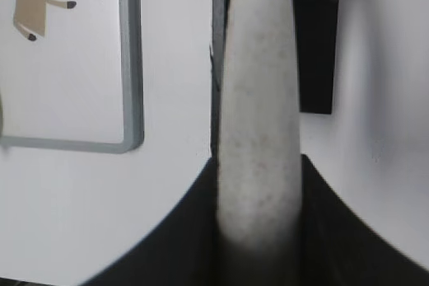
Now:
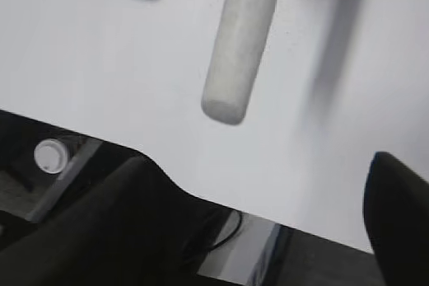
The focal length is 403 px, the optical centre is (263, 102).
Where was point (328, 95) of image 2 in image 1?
hidden
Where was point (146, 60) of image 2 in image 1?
[136, 209]
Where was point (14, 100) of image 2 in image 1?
[14, 267]
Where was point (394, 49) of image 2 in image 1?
[383, 163]
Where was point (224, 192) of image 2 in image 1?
out of view
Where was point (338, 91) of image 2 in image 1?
hidden
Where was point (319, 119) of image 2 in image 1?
hidden
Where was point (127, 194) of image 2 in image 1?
on the gripper
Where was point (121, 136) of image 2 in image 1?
out of view
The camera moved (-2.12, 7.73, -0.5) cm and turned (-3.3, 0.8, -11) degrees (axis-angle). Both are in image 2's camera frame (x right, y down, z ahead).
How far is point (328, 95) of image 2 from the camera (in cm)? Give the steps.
In image 1: hidden, so can't triangulate
Estimated depth ≈ 30.0 cm
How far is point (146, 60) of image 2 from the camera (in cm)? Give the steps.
In image 1: (136, 209)
Lens distortion: small
Without the rotation = (136, 209) rotated by (3.3, -0.8, 11) degrees = (116, 159)
Disparity in y = 159 - 60 = 99 px
Pixels from centre = 159 - 102 = 57 px
Depth = (focal length × move down - pixels from centre × move ahead) / disparity = (403 × 7.73 - 57 × (-0.5)) / 99 = (3115.19 - (-28.5)) / 99 = 3143.69 / 99 = 31.8 cm
